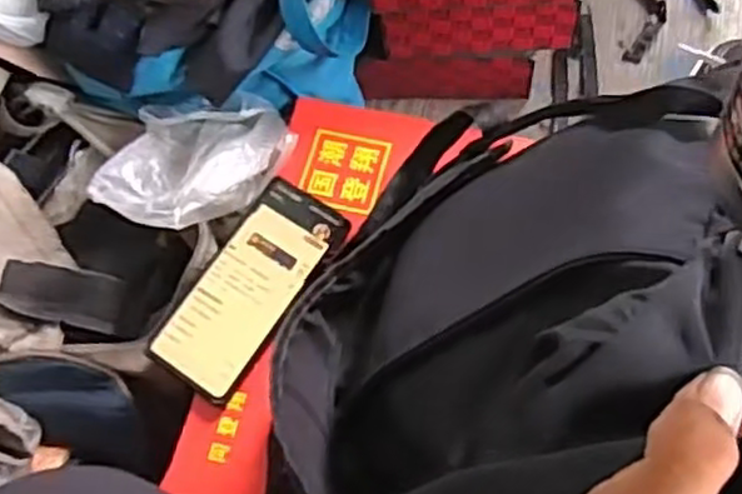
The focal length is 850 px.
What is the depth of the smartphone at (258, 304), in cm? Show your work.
Edges: (314, 198), (182, 380)
Actual size parallel to the image plane ≈ 16.1 cm
Size in pixels = √((314 - 182)² + (380 - 198)²) = 225 px
Depth = focal length · actual size / size in pixels = 850 · 16.1 / 225 = 60.8 cm
